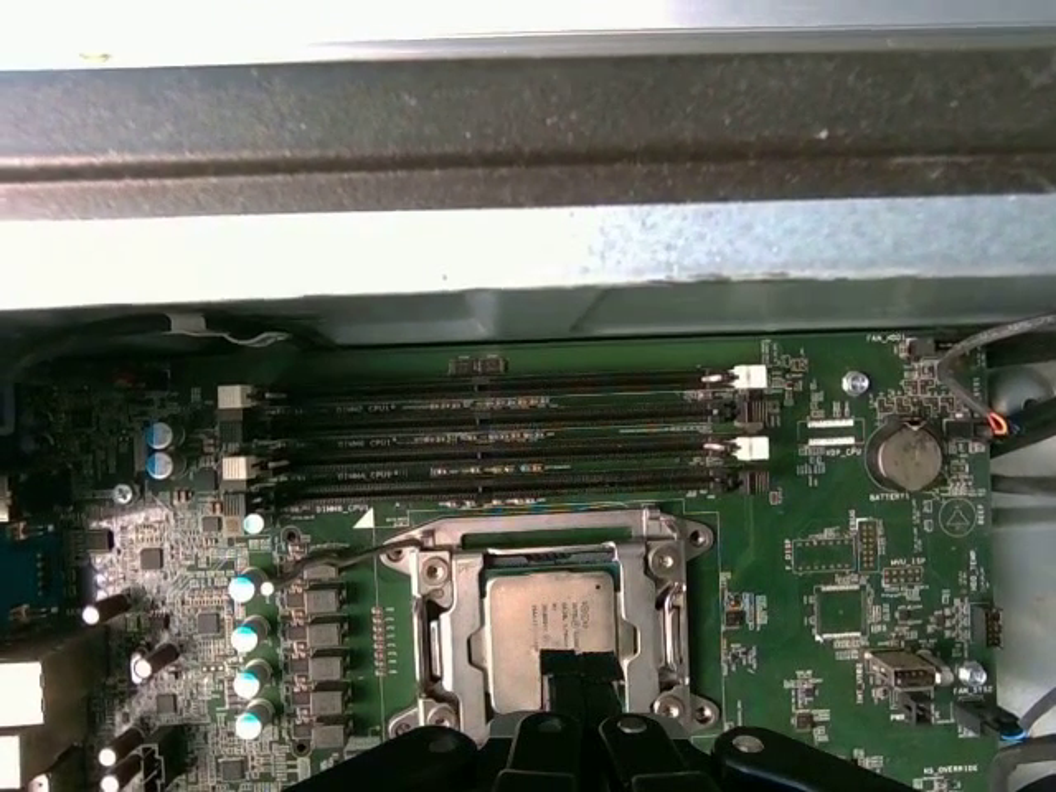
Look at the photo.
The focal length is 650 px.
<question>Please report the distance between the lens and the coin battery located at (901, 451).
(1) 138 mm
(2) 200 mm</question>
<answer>(2) 200 mm</answer>
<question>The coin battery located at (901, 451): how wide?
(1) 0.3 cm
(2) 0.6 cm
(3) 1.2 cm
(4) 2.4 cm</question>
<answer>(4) 2.4 cm</answer>
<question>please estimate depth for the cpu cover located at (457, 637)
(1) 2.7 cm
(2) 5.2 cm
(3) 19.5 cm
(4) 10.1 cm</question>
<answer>(3) 19.5 cm</answer>
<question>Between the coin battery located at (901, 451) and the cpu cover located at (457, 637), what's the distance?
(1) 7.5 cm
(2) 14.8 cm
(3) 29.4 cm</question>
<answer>(2) 14.8 cm</answer>
